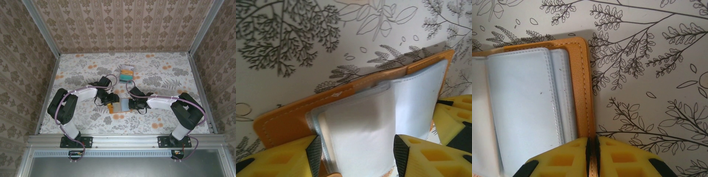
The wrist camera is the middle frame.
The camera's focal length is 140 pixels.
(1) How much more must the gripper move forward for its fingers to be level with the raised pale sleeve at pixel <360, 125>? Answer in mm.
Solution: 10 mm
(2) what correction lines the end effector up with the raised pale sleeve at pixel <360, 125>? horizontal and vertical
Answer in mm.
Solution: 2 mm right, 5 mm up
